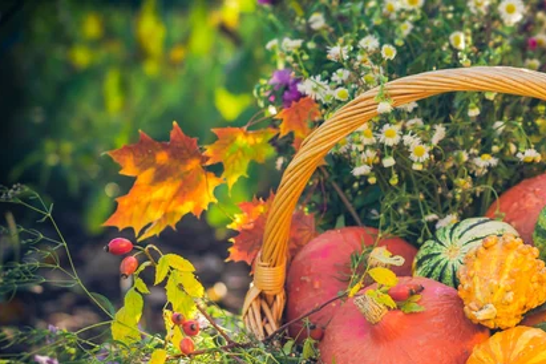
I want to know how far the green round gourd at (455, 247) is from the camera. Measure in millimeters. Leave out the unit. -> 1196
Need depth of the yellow warty gourd at (502, 282) from the camera. Measure in millimeters. Leave out the unit. -> 1081
depth check: the spot at (314, 291) vs the basket handle, which is farther -> spot at (314, 291)
From where this photo was taken, how far away is the spot at (455, 162) (millimeters)? Leave out the unit. -> 1250
From the yellow warty gourd at (502, 282), how far is the spot at (455, 162) (millimeters)? Leave out the unit. -> 211
For this image, determine the depth of the spot at (528, 287). Measure in millimeters. Leave out the unit. -> 1093
